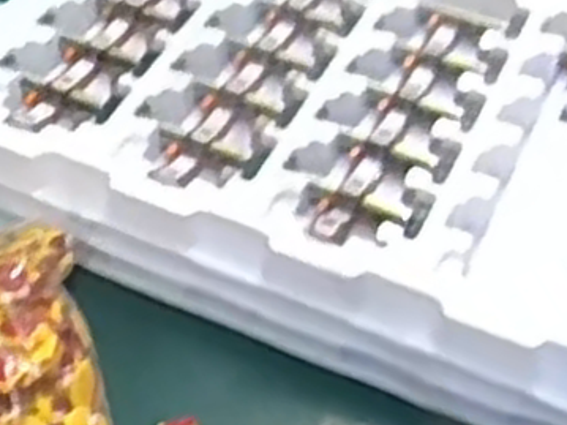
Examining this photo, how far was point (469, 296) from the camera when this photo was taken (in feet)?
1.617

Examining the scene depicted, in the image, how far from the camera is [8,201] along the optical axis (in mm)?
550

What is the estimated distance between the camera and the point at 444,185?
0.532m

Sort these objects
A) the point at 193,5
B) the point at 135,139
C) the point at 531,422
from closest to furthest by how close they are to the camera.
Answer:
the point at 531,422
the point at 135,139
the point at 193,5

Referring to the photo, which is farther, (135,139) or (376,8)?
(376,8)

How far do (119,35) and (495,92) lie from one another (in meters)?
0.194

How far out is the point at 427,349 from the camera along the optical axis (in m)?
0.494

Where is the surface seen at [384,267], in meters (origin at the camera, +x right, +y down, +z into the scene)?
(0.042, 0.023, 0.494)

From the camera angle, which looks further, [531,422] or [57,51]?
[57,51]

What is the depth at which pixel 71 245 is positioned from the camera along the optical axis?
1.782ft

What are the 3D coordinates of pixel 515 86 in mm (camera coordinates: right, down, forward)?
(113, -61, 586)

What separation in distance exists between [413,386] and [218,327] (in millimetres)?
95

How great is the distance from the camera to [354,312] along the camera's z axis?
0.499m

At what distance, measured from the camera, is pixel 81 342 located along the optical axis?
0.498 m

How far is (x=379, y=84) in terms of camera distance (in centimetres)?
60.2

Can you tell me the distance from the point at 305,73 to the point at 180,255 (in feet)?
0.397

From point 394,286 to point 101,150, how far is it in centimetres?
14.9

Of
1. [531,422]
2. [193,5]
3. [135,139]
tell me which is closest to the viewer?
[531,422]

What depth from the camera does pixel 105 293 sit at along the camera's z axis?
553 millimetres

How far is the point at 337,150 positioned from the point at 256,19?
10.3 cm

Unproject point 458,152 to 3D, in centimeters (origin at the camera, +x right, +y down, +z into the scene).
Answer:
(8.0, -2.7, 54.7)

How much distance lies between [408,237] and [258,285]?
0.068 m
